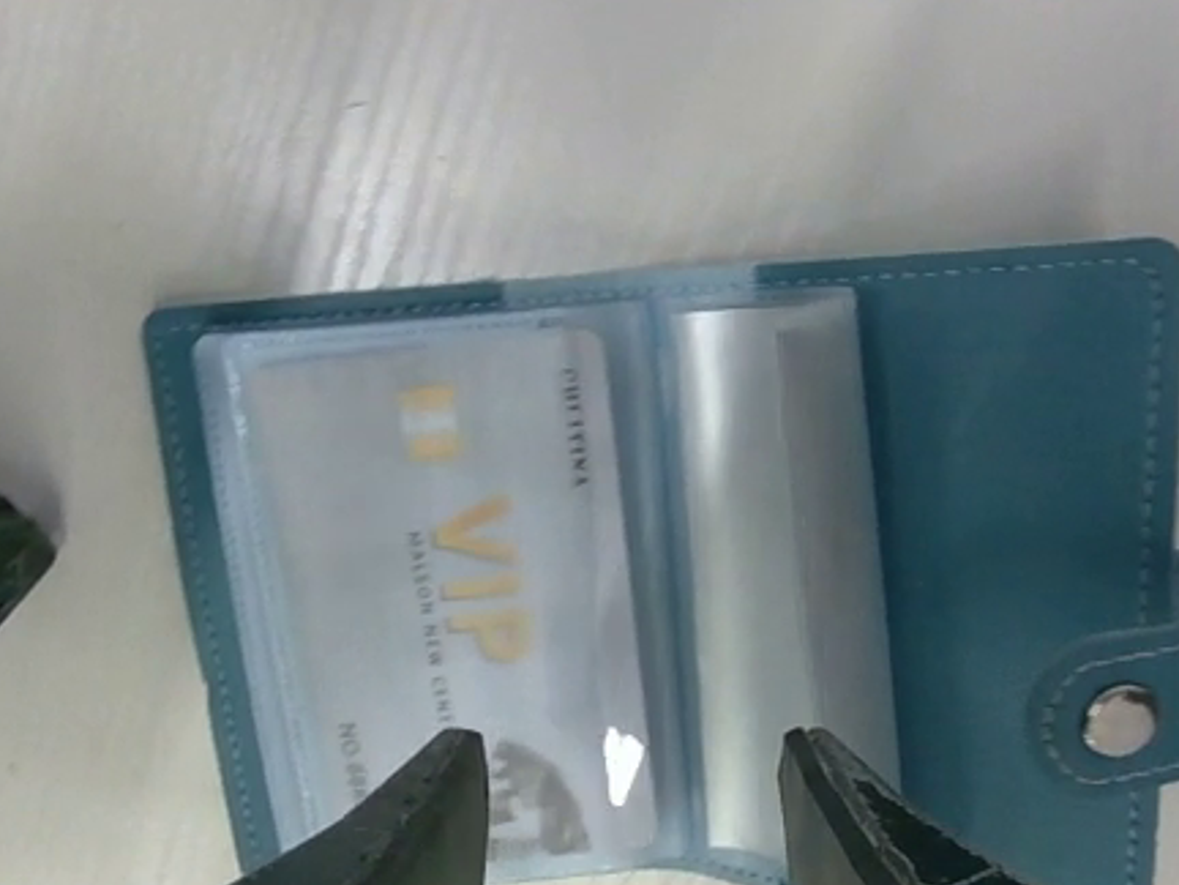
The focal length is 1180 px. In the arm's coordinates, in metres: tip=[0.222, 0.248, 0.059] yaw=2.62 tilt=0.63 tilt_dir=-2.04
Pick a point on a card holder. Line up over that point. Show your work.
Card holder: at (847, 531)
Where the gripper would land: (643, 657)
Gap right in the image ~ 0.030 m
Gap up in the image ~ 0.023 m
Image right, in the arm's axes = (cos(yaw), sin(yaw)) = (cos(2.62), sin(2.62)) = (-0.867, 0.498)
Image up, in the arm's axes = (-sin(yaw), cos(yaw)) = (-0.498, -0.867)
Move = gap right * image right + gap up * image up = 0.030 * (-0.867, 0.498) + 0.023 * (-0.498, -0.867) = (-0.037, -0.005) m
Target = tip + move = (0.222, 0.248) + (-0.037, -0.005) = (0.185, 0.243) m
Distance to move = sqrt((-0.037)**2 + (-0.005)**2) = 0.037 m
Lined up before moving (within 0.02 m)? 0.037 >= 0.02, so no
